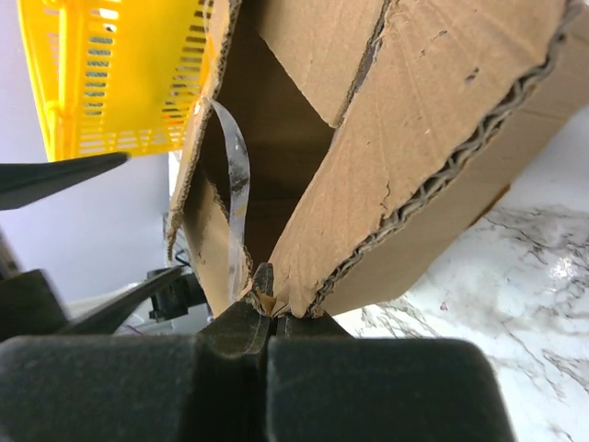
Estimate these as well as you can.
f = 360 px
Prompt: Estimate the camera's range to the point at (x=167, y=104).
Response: Somewhere near 19.4 inches.

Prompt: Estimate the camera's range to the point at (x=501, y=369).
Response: Somewhere near 11.4 inches.

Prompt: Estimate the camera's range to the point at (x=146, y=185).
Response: Somewhere near 33.1 inches.

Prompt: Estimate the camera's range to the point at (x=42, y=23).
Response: Somewhere near 23.5 inches.

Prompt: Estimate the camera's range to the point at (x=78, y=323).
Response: Somewhere near 7.0 inches.

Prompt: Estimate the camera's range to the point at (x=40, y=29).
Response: Somewhere near 23.5 inches.

